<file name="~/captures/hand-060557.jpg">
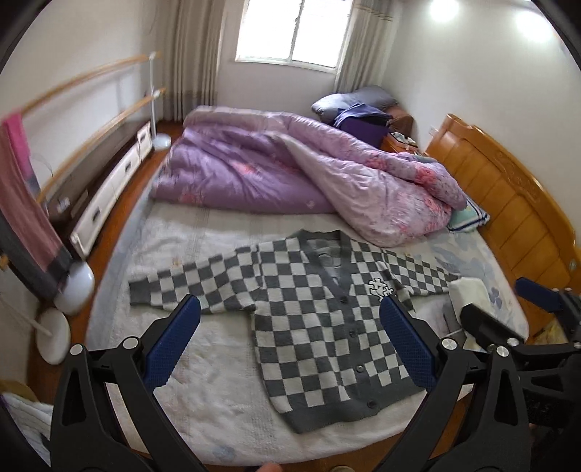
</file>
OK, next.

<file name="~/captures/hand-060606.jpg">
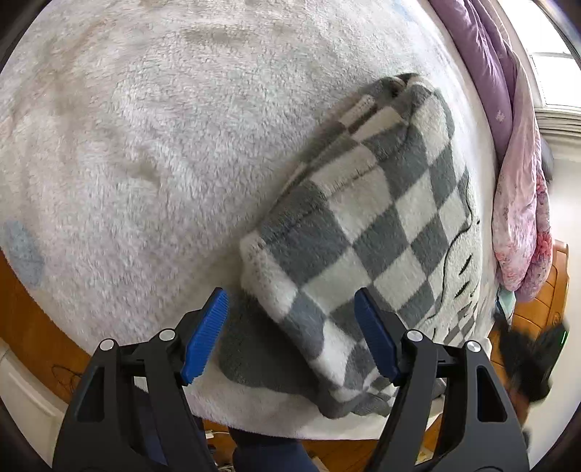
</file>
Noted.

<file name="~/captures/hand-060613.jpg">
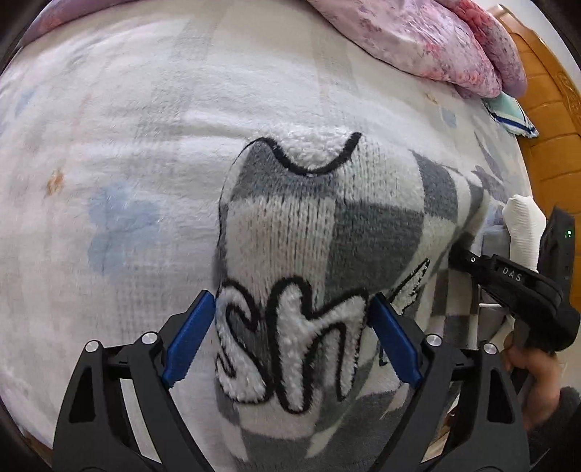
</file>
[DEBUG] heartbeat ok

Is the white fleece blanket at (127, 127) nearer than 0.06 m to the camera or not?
No
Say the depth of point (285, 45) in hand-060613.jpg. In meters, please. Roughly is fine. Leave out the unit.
0.21
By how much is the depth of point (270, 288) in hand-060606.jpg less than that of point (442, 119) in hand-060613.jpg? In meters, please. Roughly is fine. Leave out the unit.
0.14
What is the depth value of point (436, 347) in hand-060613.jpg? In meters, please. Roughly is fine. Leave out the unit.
0.06
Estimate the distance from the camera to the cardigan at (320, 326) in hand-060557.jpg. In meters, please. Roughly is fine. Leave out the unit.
0.59
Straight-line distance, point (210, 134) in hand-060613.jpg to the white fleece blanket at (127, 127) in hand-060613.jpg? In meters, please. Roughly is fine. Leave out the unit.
0.09
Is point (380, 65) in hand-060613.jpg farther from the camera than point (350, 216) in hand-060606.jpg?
Yes
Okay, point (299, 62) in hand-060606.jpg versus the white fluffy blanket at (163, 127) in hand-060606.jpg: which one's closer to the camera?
white fluffy blanket at (163, 127) in hand-060606.jpg
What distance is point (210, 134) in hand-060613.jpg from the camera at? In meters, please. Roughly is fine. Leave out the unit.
0.17
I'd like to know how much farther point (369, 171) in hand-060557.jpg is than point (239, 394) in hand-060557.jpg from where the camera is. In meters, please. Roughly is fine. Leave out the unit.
0.58
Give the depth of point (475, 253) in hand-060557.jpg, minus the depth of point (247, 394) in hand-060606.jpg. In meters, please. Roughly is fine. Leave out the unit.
0.79
